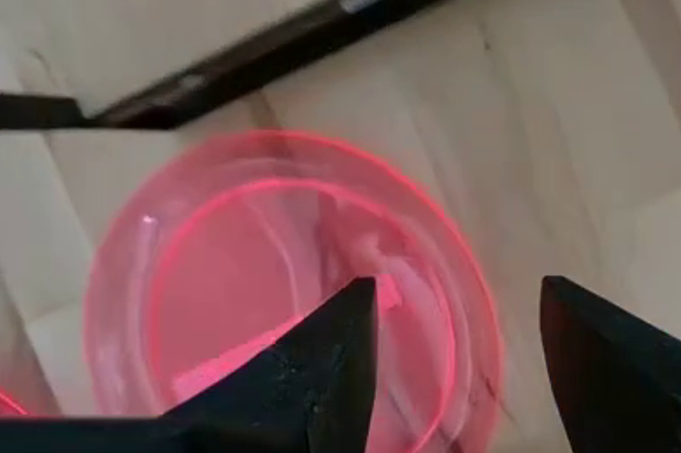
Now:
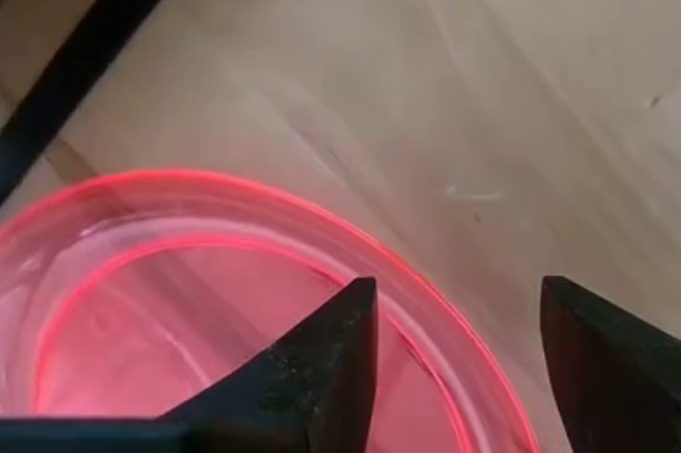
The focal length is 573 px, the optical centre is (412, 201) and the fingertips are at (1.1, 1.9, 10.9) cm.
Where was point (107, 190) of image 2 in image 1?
[282, 139]
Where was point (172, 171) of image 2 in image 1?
[335, 142]
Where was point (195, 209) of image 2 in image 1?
[338, 169]
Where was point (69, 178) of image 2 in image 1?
[259, 123]
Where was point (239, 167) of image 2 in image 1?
[380, 153]
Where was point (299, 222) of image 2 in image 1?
[403, 195]
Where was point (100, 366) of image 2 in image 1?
[227, 253]
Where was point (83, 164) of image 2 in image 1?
[273, 118]
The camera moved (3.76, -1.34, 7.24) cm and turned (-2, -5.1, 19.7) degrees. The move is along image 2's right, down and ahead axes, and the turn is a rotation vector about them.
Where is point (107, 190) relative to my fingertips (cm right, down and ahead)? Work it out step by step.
In image 1: (282, 139)
Lens distortion: small
With the camera's turn undone = (282, 139) rotated by (2, 5.1, -19.7) degrees = (317, 159)
Shift in x = 317 − 107 = 210 px
Pixels from centre = 317 − 412 = -95 px
Depth = (focal length × move right − pixels from centre × move ahead) ÷ shift = (573 × 3.76 − (-95) × 7.24) ÷ 210 = (2154.48 − (-687.8)) ÷ 210 = 2842.28 ÷ 210 = 13.5 cm
Right of the camera = (x − centre x) × depth ÷ focal length = (107 − 412) × 13.5 ÷ 573 = -7.2 cm
Down from the camera = (y − centre y) × depth ÷ focal length = (190 − 201) × 13.5 ÷ 573 = -0.3 cm
From the fingertips = (right, down, depth) − fingertips = (-7.2, -0.3, 13.5) − (1.1, 1.9, 10.9) = (-8.3, -2.2, 2.6) cm
Between the fingers? no
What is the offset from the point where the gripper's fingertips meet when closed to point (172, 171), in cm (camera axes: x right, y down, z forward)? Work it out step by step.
In image 1: (335, 142)
Lens distortion: small
With the camera's turn undone = (335, 142) rotated by (2, 5.1, -19.7) degrees = (367, 143)
Shift in x = 367 − 172 = 195 px
Pixels from centre = 367 − 412 = -45 px
Depth = (focal length × move right − pixels from centre × move ahead) ÷ shift = (573 × 3.76 − (-45) × 7.24) ÷ 195 = (2154.48 − (-325.8)) ÷ 195 = 2480.28 ÷ 195 = 12.7 cm
Right of the camera = (x − centre x) × depth ÷ focal length = (172 − 412) × 12.7 ÷ 573 = -5.3 cm
Down from the camera = (y − centre y) × depth ÷ focal length = (171 − 201) × 12.7 ÷ 573 = -0.7 cm
From the fingertips = (right, down, depth) − fingertips = (-5.3, -0.7, 12.7) − (1.1, 1.9, 10.9) = (-6.4, -2.6, 1.8) cm
Between the fingers? no
